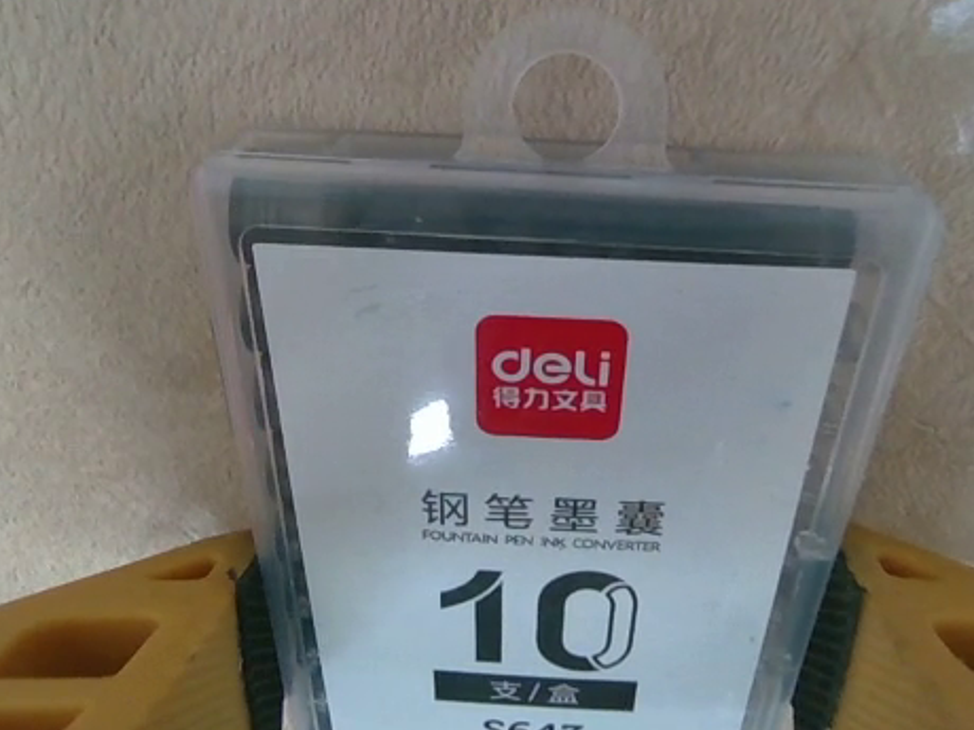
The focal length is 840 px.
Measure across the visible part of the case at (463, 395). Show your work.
Physical size ~ 5.6 cm
Opposite edges: (227, 395), (886, 395)
Apparent size = 886 - 227 = 659 px
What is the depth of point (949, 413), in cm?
7.9
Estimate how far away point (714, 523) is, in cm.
7.4
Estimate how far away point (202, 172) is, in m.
0.063
